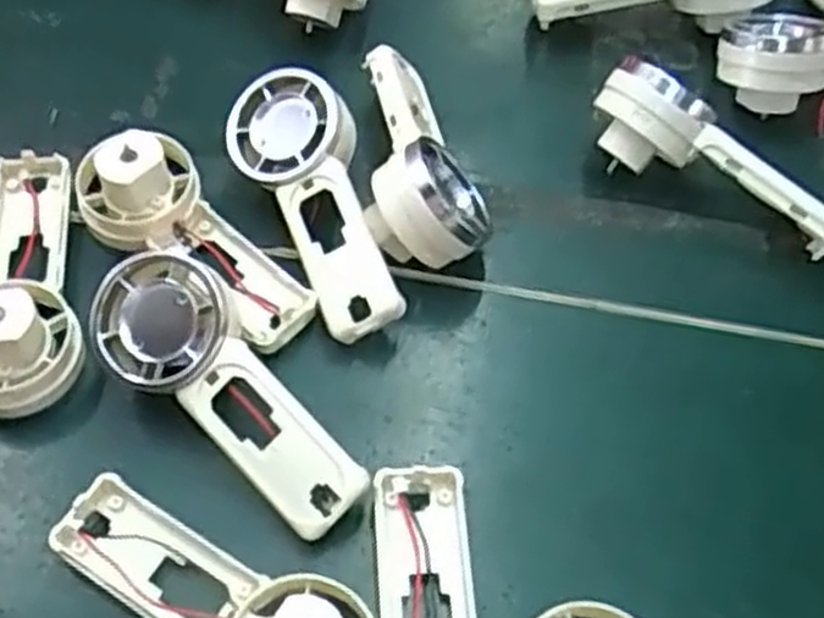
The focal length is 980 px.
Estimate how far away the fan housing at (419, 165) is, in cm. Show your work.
Endpoints: (365, 56), (469, 256)
Real span ≈ 7.7 cm
Span in the image = √((469 − 365)² + (256 − 56)²) = 225 px
Distance from the camera = focal length × real span / span in the image = 980 × 7.7 / 225 = 33.5 cm
